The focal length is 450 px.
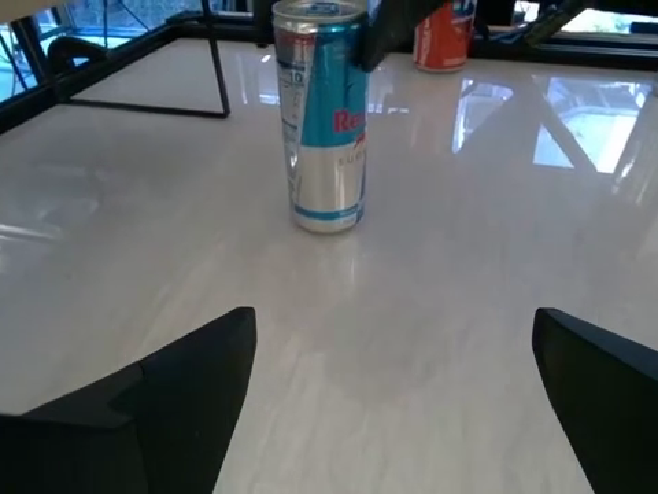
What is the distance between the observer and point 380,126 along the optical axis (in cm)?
42.7

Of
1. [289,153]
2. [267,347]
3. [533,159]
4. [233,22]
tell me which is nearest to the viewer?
[267,347]

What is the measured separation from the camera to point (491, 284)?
26.4 centimetres

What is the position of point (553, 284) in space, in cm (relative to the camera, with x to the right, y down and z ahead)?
(13.5, 2.3, 26.3)

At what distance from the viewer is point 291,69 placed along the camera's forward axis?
0.795 ft

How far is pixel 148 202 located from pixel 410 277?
0.677 ft

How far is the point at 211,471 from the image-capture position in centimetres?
8.3

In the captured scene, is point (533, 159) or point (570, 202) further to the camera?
point (533, 159)

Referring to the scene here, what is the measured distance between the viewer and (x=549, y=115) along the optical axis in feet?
1.443

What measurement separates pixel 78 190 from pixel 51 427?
36.0 centimetres

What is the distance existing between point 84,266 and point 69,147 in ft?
0.599

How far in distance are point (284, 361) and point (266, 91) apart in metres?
0.364

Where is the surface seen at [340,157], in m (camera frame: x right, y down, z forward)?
(0.007, -0.054, 0.269)

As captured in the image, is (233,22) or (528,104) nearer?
(528,104)

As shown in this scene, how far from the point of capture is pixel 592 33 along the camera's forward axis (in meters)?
0.580

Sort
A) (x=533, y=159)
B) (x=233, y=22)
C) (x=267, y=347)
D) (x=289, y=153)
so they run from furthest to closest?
1. (x=233, y=22)
2. (x=533, y=159)
3. (x=289, y=153)
4. (x=267, y=347)

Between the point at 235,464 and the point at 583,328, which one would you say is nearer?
the point at 583,328

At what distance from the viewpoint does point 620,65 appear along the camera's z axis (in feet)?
1.753

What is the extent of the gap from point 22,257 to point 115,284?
0.077m

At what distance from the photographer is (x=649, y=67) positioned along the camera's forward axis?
52.9 cm

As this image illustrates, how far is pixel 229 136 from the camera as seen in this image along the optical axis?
419mm

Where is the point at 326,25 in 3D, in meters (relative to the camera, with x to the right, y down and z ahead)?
(-0.001, -0.112, 0.224)

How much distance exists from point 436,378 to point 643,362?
0.152 meters
